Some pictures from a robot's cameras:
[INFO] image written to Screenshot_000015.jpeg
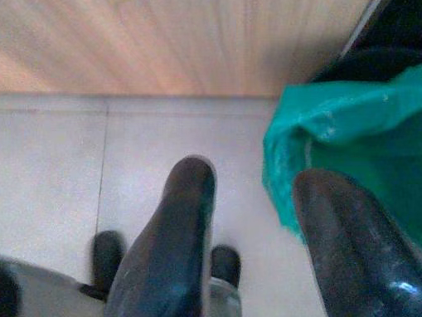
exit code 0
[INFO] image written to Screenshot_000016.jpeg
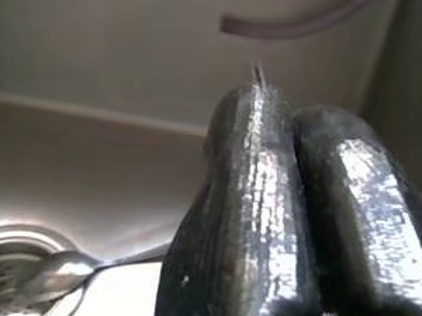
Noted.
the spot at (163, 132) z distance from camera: 0.586 meters.
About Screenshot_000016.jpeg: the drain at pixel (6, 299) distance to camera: 0.436 meters.
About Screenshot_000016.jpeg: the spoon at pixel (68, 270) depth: 0.449 meters.
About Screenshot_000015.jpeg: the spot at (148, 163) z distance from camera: 0.678 meters.
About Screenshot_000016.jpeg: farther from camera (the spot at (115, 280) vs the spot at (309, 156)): The spot at (115, 280).
